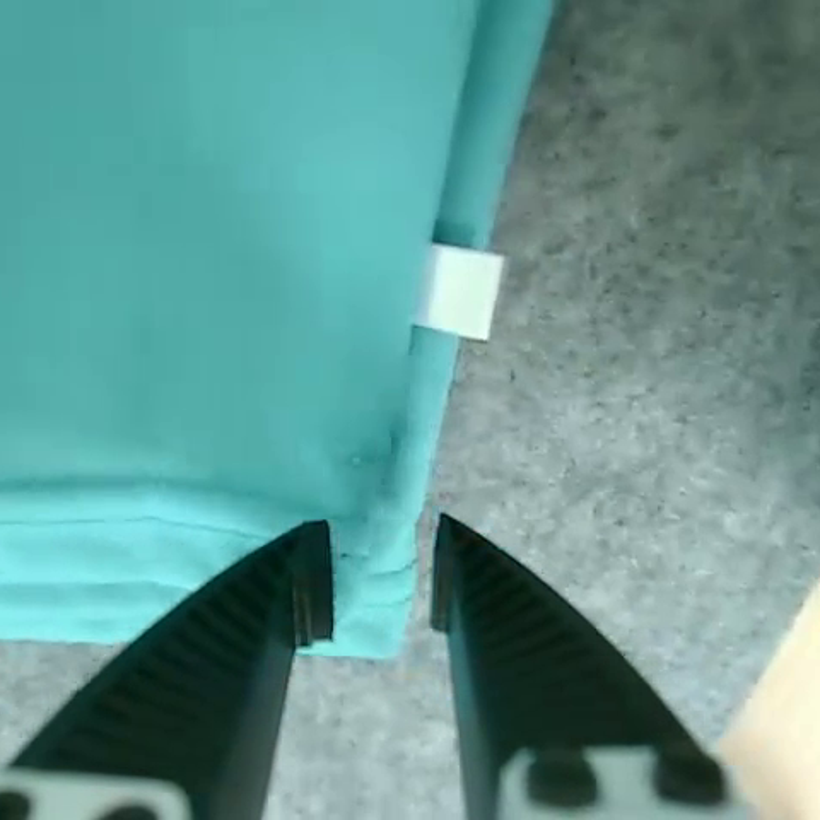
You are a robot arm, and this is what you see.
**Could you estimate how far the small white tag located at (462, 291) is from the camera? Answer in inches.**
approx. 5 in

